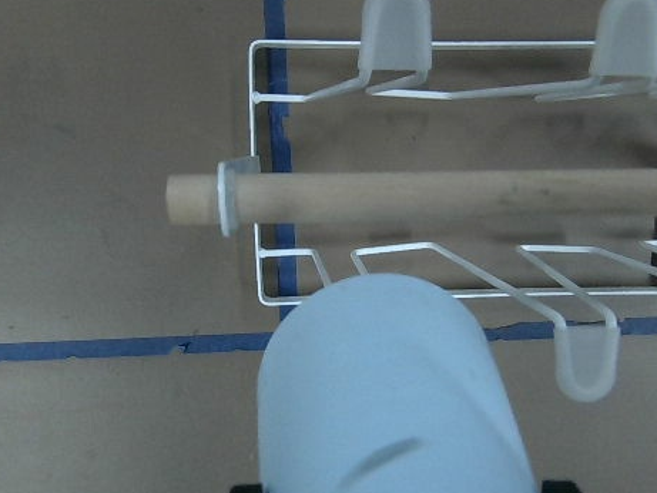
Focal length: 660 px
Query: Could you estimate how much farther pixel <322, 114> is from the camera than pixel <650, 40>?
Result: Roughly 0.158 m
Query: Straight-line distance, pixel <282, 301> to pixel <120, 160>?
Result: Roughly 0.110 m
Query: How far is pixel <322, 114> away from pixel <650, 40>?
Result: Roughly 0.184 m
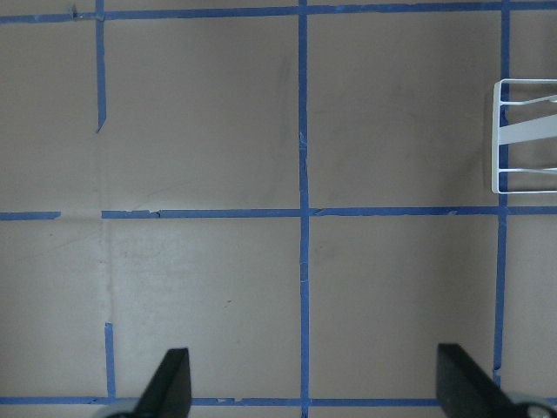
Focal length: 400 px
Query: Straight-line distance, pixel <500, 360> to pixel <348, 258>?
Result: Roughly 0.229 m
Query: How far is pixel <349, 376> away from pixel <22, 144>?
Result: Roughly 0.496 m
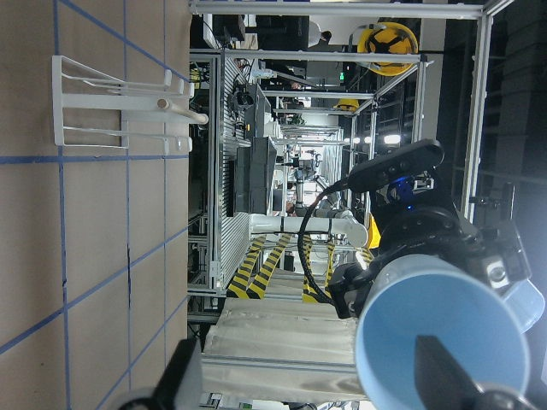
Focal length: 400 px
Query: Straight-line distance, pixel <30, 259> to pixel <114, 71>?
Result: Roughly 0.405 m
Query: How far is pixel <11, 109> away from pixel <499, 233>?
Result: Roughly 0.561 m
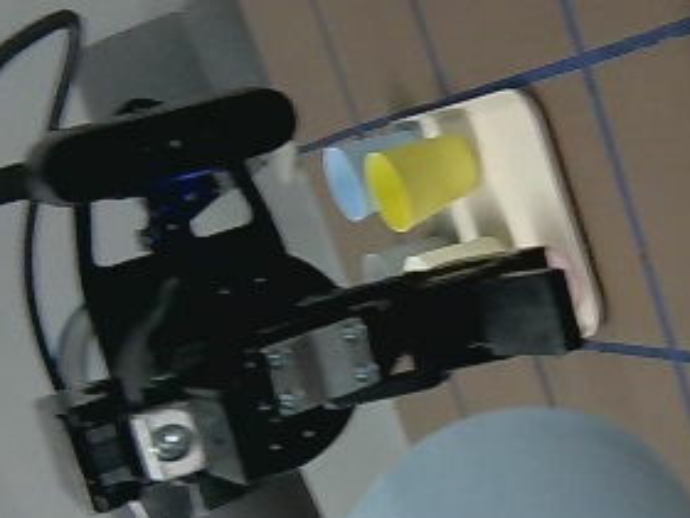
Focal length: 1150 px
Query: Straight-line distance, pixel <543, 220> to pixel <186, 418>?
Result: Roughly 0.696 m
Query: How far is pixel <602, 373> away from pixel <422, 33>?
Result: Roughly 0.347 m
